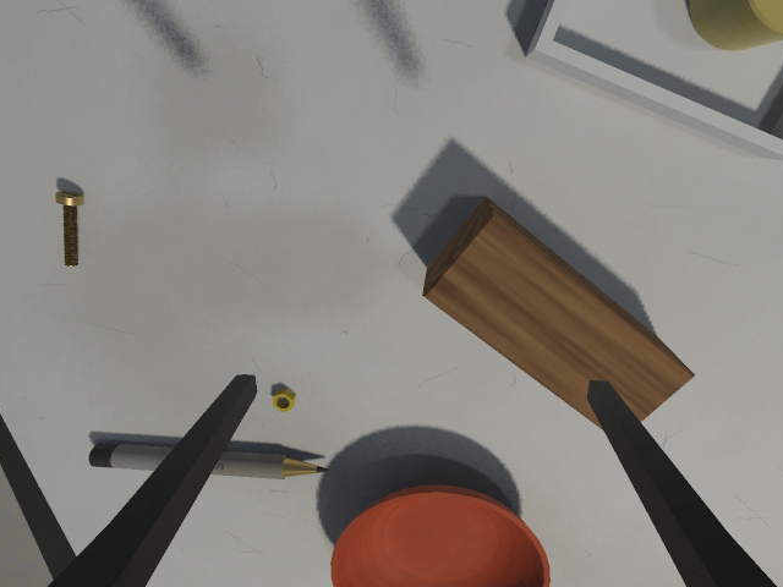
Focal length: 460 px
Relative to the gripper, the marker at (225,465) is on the left.
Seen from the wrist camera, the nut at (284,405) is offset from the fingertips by 7.0 cm left.
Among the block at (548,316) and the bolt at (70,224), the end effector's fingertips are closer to the block.
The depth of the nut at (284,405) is 23.0 cm.
